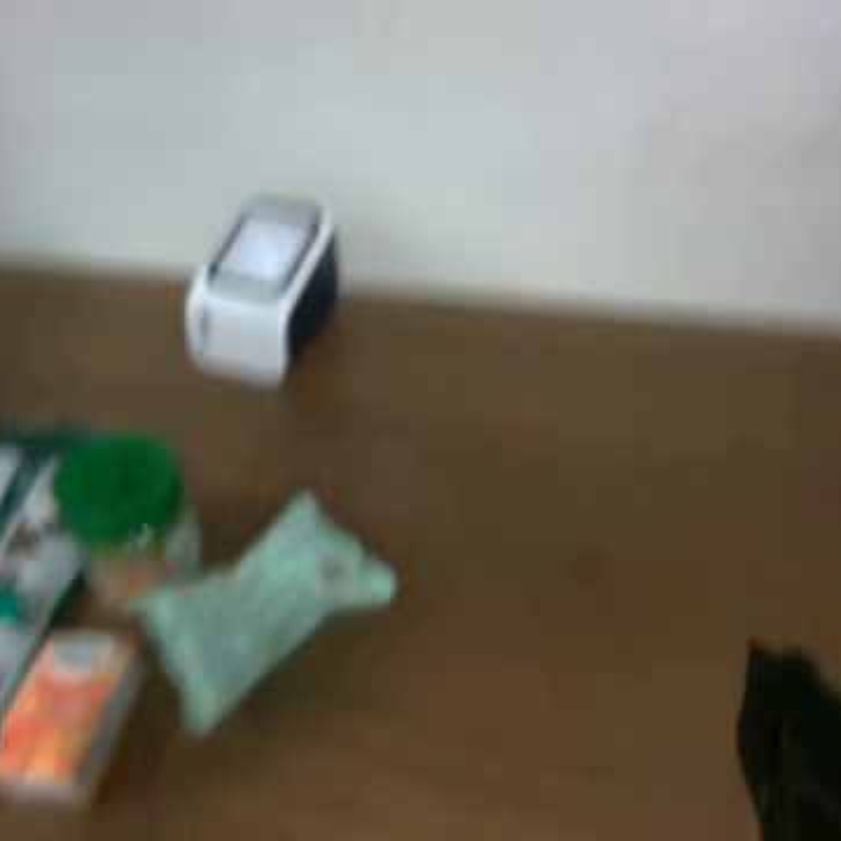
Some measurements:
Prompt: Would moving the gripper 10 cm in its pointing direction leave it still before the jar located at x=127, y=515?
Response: yes

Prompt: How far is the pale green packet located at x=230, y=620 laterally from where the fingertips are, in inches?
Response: left 2.3 in

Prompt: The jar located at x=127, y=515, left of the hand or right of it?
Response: left

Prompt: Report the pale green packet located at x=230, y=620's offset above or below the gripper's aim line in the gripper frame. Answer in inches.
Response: down 7.0 in

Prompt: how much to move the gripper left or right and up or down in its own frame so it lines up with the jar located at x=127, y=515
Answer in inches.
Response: left 4.4 in, then down 5.2 in

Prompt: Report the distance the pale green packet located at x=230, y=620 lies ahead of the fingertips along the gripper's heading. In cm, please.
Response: ~22.9 cm

